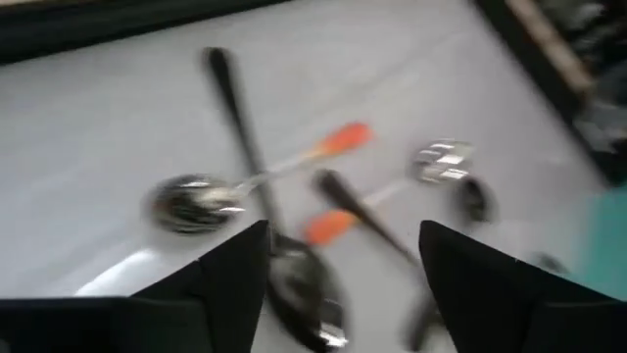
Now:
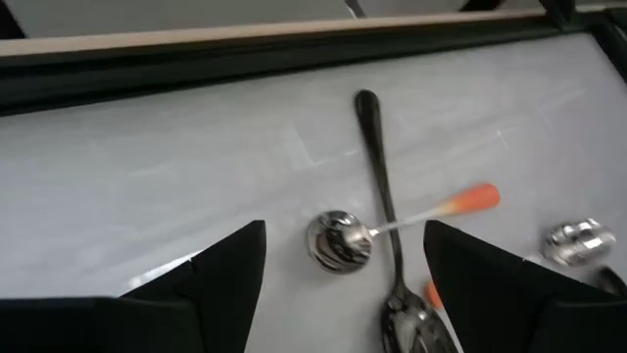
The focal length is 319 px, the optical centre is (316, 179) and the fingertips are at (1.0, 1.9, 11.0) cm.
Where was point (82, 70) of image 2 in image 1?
out of view
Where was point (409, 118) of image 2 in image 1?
[268, 68]
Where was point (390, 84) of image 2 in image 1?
[241, 38]
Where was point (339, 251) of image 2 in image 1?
[190, 215]
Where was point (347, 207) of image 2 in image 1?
[206, 165]
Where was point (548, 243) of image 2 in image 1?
[418, 167]
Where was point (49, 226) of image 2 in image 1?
out of view
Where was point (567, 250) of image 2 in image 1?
[435, 169]
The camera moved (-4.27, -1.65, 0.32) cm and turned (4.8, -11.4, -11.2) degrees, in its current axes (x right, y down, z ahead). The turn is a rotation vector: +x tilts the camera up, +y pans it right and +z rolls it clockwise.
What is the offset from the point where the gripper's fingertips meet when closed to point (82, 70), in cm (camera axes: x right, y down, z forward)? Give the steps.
Same point in image 1: out of view, so can't triangulate
Depth by eye ≈ 15.7 cm
Right of the camera ≈ -11.7 cm
Down from the camera ≈ -5.5 cm
From the fingertips = (right, down, depth) - fingertips = (-11.7, -5.5, 15.7) - (1.0, 1.9, 11.0) = (-12.7, -7.4, 4.7) cm
Is that point where the fingertips would close? no
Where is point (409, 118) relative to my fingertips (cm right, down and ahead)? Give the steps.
Same point in image 1: (268, 68)
Lens distortion: small
Without the rotation = (268, 68) rotated by (-4.8, 11.4, 11.2) degrees = (351, 97)
Shift in x = 351 - 409 = -58 px
Pixels from centre = 351 - 316 = 35 px
Depth = (focal length * move right - pixels from centre * move ahead) / shift = (319 * (-4.27) - 35 * 0.32) / (-58) = (-1362.13 - 11.2) / (-58) = -1373.33 / (-58) = 23.7 cm
Right of the camera = (x - centre x) * depth / focal length = (409 - 316) * 23.7 / 319 = 6.9 cm
Down from the camera = (y - centre y) * depth / focal length = (118 - 179) * 23.7 / 319 = -4.5 cm
From the fingertips = (right, down, depth) - fingertips = (6.9, -4.5, 23.7) - (1.0, 1.9, 11.0) = (5.9, -6.4, 12.7) cm
Is that point where the fingertips would close? no
